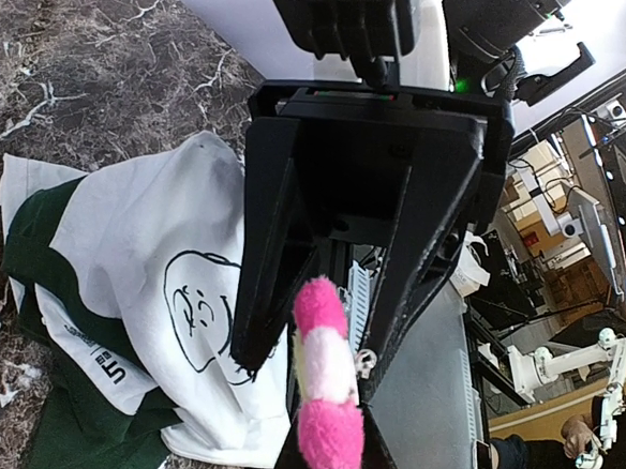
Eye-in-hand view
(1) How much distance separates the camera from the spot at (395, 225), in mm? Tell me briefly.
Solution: Estimated at 98 millimeters.
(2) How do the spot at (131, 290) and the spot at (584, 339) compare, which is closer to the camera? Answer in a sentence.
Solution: I'd say the spot at (131, 290).
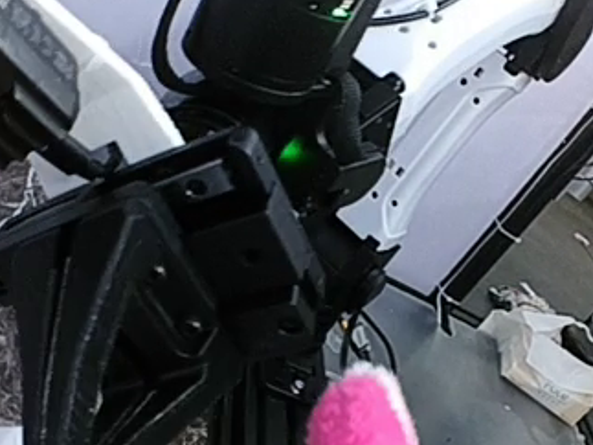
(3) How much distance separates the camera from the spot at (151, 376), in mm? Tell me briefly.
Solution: Estimated at 179 millimeters.
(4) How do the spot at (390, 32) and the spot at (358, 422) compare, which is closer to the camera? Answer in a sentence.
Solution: I'd say the spot at (358, 422).
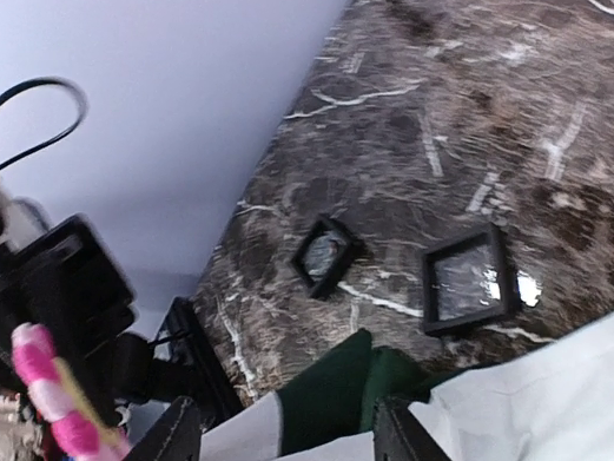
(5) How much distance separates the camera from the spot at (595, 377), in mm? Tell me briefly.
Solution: Estimated at 183 millimeters.
